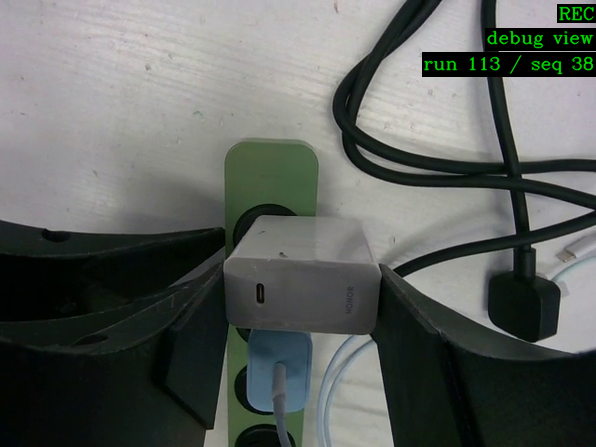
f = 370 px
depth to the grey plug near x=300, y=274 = 0.126 metres.
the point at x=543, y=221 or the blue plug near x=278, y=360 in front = The blue plug near x=278, y=360.
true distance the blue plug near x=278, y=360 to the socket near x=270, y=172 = 0.086 metres.
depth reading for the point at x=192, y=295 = 0.106 metres.
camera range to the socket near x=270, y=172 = 0.177 metres.
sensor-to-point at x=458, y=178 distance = 0.196 metres.
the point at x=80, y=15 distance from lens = 0.178 metres.
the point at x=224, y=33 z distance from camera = 0.184 metres.
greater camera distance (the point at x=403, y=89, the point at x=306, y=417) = The point at x=306, y=417.
